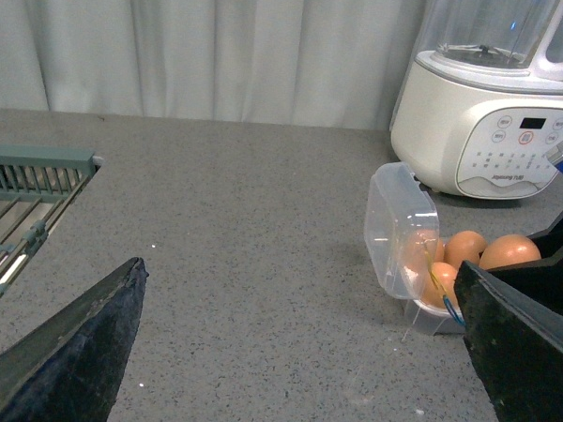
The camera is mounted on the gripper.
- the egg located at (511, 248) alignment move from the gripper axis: Right 20 centimeters, down 12 centimeters.
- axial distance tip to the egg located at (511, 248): 17 centimeters.
